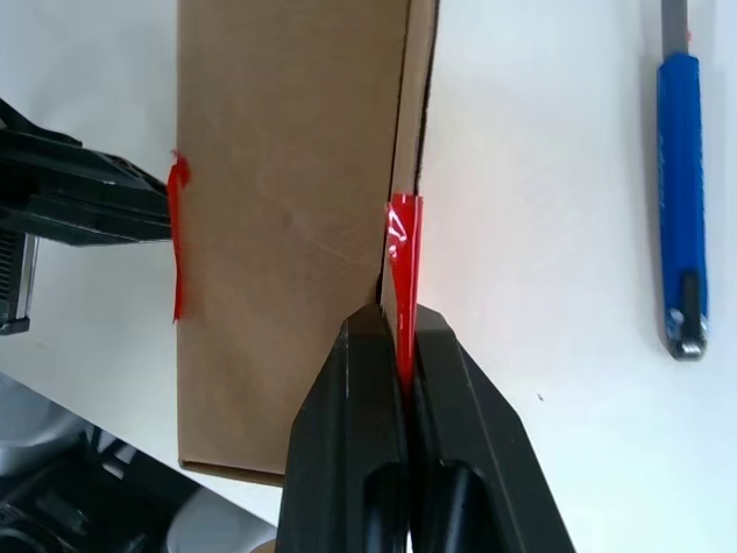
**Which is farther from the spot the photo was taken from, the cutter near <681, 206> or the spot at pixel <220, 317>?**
cutter near <681, 206>

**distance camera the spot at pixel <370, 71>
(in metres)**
0.101

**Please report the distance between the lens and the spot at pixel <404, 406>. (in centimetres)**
6.5

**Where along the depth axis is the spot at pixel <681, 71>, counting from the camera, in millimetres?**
165

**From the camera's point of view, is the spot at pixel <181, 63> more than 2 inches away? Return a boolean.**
true

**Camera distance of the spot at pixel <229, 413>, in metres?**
0.113

